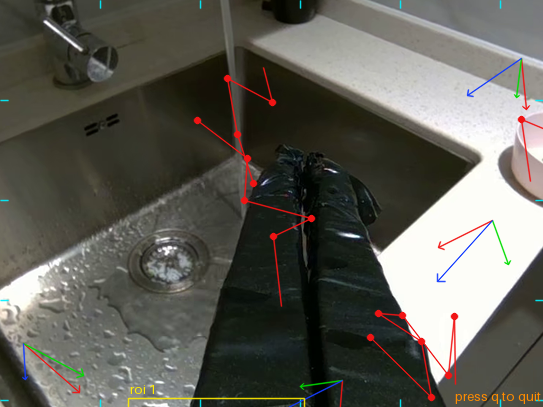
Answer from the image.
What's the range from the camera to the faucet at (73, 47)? 518 millimetres, roughly.
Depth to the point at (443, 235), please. The camera is 436 millimetres from the point at (443, 235).
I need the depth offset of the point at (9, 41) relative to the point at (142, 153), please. -116 millimetres, approximately.
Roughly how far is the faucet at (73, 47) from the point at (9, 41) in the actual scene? That's roughly 125 millimetres.
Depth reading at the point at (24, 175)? That's 571 millimetres.
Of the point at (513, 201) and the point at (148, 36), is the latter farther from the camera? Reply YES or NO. YES
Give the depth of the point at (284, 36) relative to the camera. The point at (284, 36) sits about 732 millimetres away.
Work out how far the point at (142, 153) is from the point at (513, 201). Estimated: 485 millimetres.
